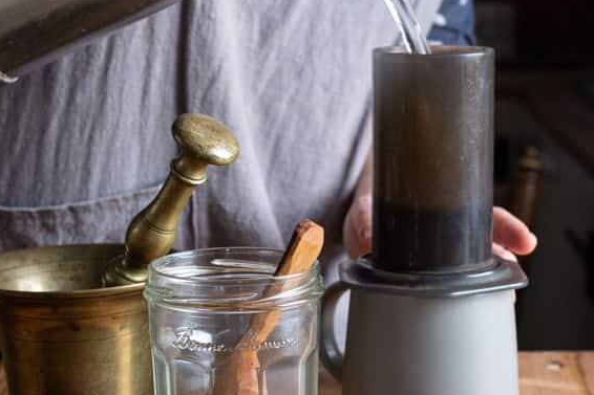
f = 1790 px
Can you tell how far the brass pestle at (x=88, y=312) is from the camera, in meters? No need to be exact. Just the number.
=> 0.94
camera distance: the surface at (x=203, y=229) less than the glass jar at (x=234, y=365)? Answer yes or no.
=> No.
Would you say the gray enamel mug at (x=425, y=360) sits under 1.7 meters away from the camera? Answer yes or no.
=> Yes.
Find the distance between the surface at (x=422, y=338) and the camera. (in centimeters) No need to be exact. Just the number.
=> 96
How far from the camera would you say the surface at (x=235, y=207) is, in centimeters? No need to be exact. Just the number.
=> 118
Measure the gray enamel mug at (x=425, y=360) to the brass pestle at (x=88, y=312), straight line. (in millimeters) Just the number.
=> 181
